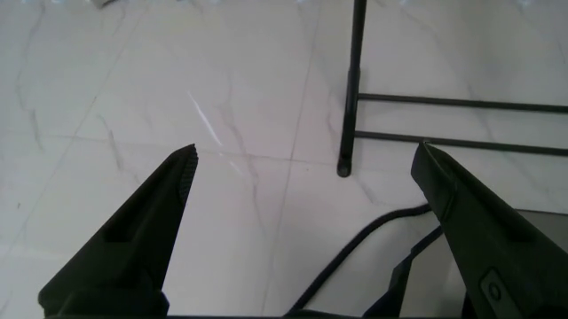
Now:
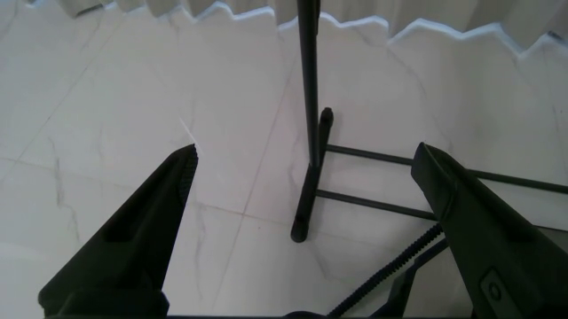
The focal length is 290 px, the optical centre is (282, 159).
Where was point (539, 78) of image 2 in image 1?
[543, 20]
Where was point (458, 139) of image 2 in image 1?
[475, 79]
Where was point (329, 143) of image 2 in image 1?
[360, 92]
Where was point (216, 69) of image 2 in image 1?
[245, 41]
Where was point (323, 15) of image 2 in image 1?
out of view
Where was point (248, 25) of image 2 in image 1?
[268, 0]
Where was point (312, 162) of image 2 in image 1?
[350, 107]
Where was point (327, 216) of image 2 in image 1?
[367, 153]
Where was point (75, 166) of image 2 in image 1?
[128, 136]
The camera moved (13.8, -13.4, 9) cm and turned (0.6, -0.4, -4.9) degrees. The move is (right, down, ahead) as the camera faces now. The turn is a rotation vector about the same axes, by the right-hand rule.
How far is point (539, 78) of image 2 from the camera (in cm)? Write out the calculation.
Same point in image 1: (543, 20)
Lens distortion: small
Without the rotation = (543, 20) rotated by (-0.6, 0.4, 4.9) degrees = (556, 46)
Disparity in y = 46 - 78 = -32 px
Pixels from centre = 46 - 159 = -113 px
Depth = (focal length * move down - pixels from centre * move ahead) / disparity = (290 * (-13.4) - (-113) * 9) / (-32) = (-3886 - (-1017)) / (-32) = -2869 / (-32) = 89.7 cm
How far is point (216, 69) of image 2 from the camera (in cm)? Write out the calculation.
Same point in image 1: (245, 41)
Lens distortion: small
Without the rotation = (245, 41) rotated by (-0.6, 0.4, 4.9) degrees = (257, 42)
Disparity in x = 257 - 216 = 41 px
Pixels from centre = 257 - 282 = -25 px
Depth = (focal length * move right - pixels from centre * move ahead) / disparity = (290 * 13.8 - (-25) * 9) / 41 = (4002 - (-225)) / 41 = 4227 / 41 = 103.1 cm
